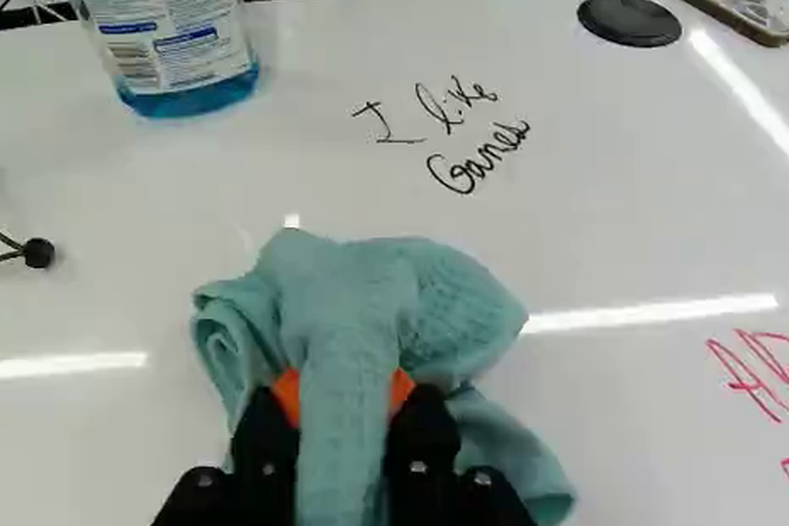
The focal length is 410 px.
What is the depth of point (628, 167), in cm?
27.6
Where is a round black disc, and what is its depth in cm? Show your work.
Pixel: (621, 19)
Edge pixels: (581, 21), (677, 21)
Size in the image = 677 − 581 = 96 px
Actual size ≈ 8.7 cm
Depth = focal length × actual size / size in the image = 410 × 8.7 / 96 = 37.2 cm
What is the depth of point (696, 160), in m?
0.28
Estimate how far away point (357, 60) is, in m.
0.34
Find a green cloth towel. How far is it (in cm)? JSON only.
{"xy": [343, 313], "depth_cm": 14.2}
